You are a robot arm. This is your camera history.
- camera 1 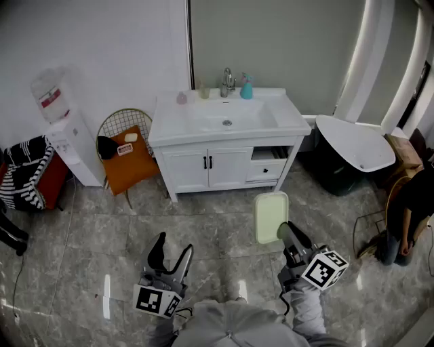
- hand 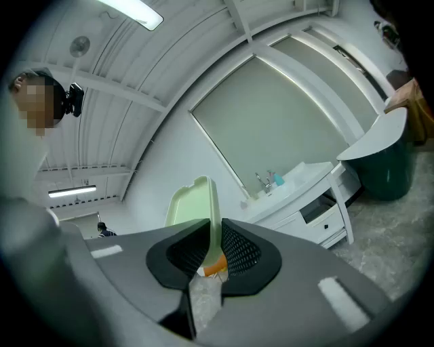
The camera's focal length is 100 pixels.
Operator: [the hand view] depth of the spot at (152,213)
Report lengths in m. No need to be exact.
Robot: 2.1
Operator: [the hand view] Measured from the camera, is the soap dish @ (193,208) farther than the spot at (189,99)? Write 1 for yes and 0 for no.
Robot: 0
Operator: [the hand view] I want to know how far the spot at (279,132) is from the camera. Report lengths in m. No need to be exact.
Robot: 1.2
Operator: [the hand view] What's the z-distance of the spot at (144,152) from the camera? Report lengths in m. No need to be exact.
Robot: 2.1
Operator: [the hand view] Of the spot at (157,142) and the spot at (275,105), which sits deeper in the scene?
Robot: spot at (157,142)
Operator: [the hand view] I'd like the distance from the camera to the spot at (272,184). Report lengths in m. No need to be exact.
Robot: 1.1
